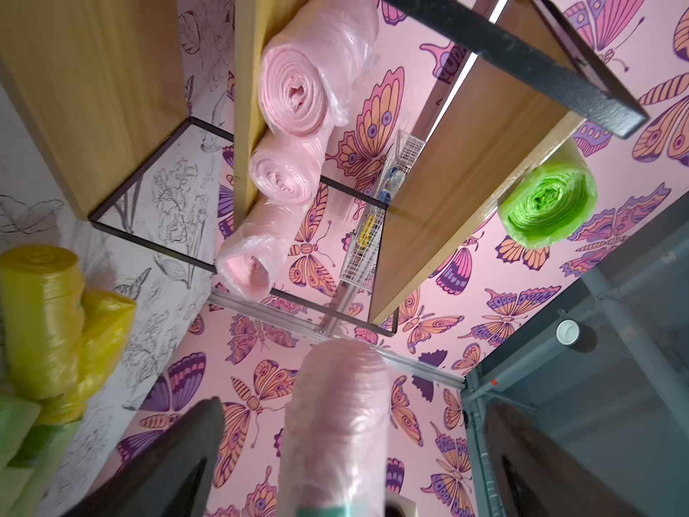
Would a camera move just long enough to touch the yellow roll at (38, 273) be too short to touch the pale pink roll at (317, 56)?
No
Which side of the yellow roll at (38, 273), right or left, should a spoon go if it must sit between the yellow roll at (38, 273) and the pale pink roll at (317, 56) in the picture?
Right
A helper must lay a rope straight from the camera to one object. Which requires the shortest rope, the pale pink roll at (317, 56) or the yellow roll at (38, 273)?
The pale pink roll
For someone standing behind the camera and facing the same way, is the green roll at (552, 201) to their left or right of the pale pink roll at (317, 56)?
Right
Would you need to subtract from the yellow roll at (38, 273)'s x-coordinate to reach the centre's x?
No
